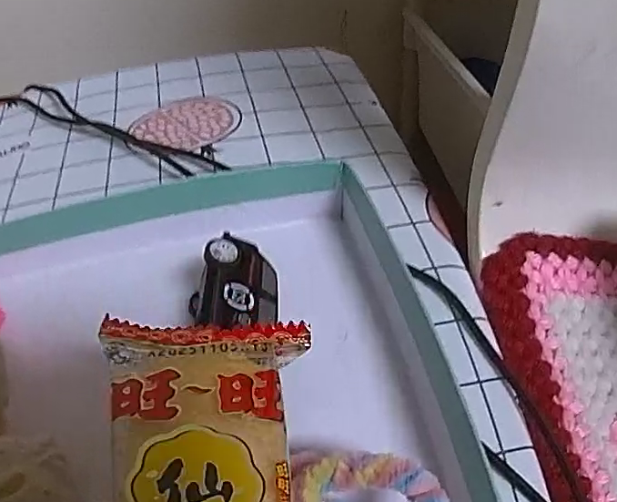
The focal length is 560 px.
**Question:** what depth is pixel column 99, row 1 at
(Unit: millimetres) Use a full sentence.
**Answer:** Relative to the camera, pixel column 99, row 1 sits at a depth of 419 mm.

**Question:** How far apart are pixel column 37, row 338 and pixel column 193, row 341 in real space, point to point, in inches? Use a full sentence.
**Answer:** A straight line from pixel column 37, row 338 to pixel column 193, row 341 would be 4.4 in long.

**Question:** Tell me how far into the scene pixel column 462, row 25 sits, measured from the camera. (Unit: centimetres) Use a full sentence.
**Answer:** The distance from the camera to pixel column 462, row 25 is 46.5 cm.

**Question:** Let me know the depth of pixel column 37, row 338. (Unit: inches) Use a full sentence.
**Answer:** Pixel column 37, row 338 lies at roughly 8.1 in from the camera.

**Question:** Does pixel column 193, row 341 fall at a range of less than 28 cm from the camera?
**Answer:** yes

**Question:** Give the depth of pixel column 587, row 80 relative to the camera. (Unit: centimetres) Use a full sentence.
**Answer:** Measured from the camera, pixel column 587, row 80 is 19.9 cm away.

